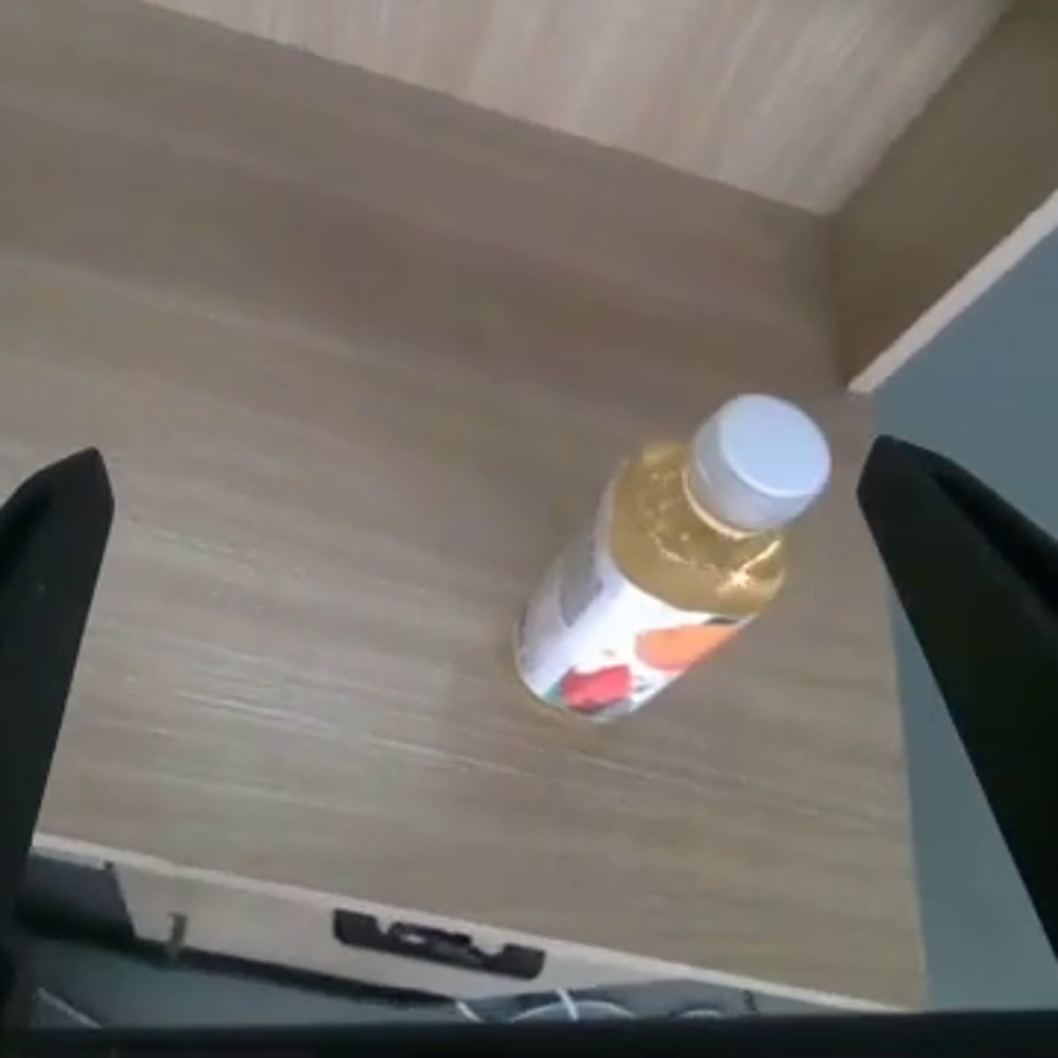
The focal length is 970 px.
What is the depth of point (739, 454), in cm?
29.7
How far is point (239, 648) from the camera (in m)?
0.415
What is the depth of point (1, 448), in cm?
43.2
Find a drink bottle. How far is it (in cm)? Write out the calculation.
Pixel: (674, 574)
Opposite edges: (599, 505), (756, 614)
Size in pixels = √((756 − 599)² + (614 − 505)²) = 191 px
Real size ≈ 6.5 cm
Depth = focal length × real size ÷ size in pixels = 970 × 6.5 ÷ 191 = 33.0 cm
